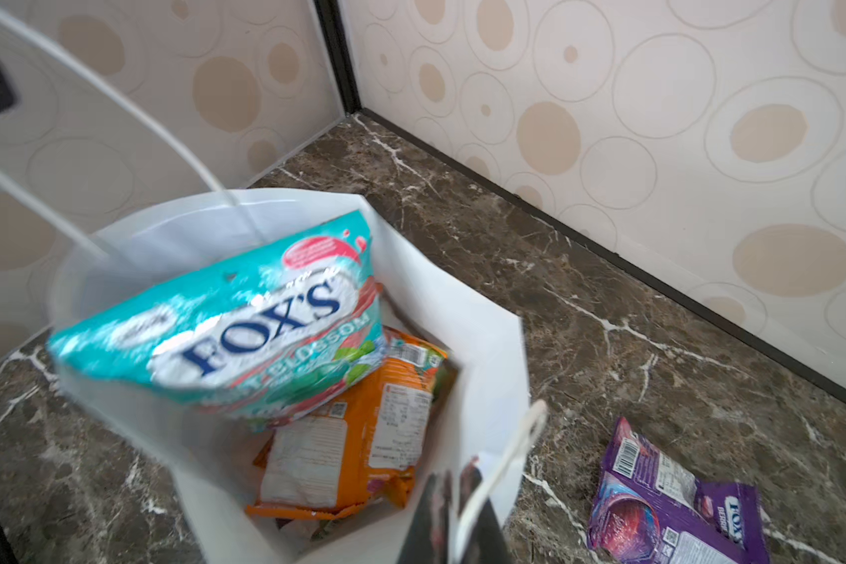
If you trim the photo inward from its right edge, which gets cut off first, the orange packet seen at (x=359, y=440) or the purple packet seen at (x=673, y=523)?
the purple packet

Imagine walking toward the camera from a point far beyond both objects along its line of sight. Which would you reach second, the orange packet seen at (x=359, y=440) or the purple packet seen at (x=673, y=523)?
the orange packet

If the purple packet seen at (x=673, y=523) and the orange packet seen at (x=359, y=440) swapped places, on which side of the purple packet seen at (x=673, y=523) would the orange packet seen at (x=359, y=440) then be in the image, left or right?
right

